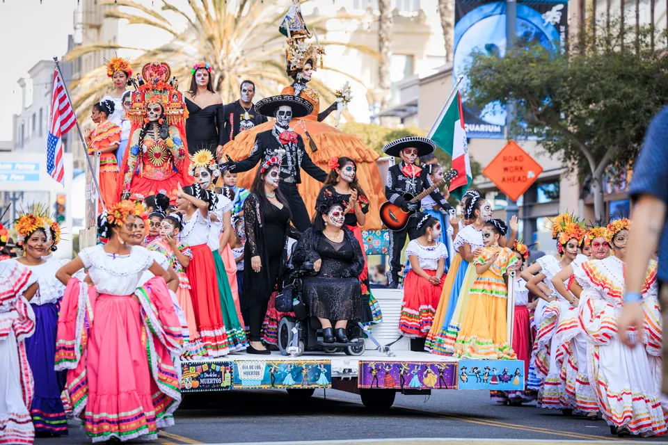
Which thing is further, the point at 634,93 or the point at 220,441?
the point at 634,93

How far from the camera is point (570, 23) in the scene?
123 ft

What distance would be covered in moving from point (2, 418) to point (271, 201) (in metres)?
4.12

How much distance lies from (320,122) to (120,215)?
6.47 metres

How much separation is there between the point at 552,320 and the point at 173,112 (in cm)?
504

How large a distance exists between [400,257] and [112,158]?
3.86 meters

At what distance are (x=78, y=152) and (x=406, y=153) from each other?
214 ft

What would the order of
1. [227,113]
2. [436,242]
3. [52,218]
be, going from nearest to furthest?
[52,218] → [436,242] → [227,113]

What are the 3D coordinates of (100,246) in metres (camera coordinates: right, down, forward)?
(-1.88, 0.19, 9.38)

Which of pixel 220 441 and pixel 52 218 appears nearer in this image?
pixel 220 441

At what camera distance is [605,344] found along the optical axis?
35.0 feet

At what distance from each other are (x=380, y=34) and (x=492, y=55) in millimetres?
25680

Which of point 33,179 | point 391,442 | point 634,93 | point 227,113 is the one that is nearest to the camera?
point 391,442

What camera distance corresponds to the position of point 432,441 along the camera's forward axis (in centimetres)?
879

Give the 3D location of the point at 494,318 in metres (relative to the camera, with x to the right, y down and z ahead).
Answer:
(1.65, 0.99, 11.99)

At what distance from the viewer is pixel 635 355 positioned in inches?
415

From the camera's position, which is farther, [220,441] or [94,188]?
[94,188]

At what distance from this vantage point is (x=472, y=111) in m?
34.8

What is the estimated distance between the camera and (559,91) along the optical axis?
2803cm

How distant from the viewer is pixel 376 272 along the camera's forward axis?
37.7 m

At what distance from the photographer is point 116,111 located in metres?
15.2

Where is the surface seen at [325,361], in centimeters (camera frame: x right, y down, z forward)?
(-8, 133, 1110)

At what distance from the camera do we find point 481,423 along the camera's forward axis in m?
11.1
